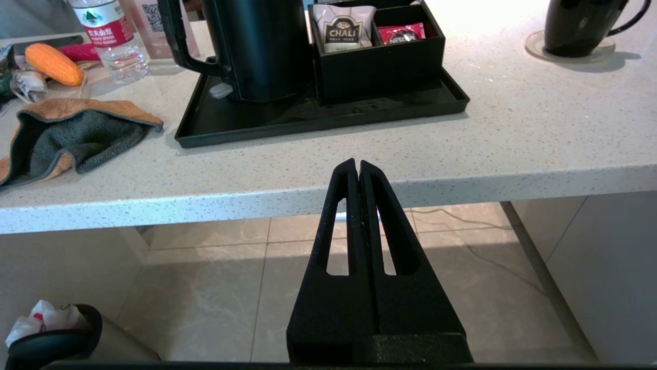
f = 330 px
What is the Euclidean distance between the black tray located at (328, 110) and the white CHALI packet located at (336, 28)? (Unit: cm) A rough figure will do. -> That's roughly 12 cm.
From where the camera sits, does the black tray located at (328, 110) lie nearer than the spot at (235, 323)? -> yes
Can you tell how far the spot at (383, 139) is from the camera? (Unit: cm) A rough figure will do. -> I'd estimate 40 cm.
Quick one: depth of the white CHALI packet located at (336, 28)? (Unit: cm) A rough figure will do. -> About 46 cm from the camera.
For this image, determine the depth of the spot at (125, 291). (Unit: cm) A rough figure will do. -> The camera is 131 cm from the spot at (125, 291).
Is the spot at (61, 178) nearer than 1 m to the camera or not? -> yes
